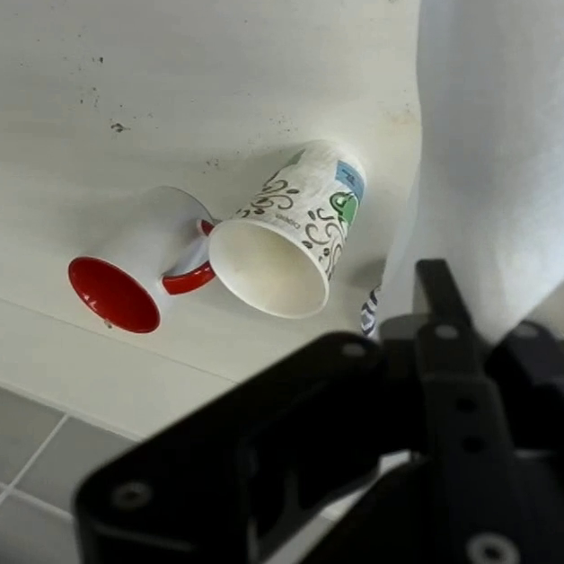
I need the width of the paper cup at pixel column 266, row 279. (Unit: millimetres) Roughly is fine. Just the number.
73
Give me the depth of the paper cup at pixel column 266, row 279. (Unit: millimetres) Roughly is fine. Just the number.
472
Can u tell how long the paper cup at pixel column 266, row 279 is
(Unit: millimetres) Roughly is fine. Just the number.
127
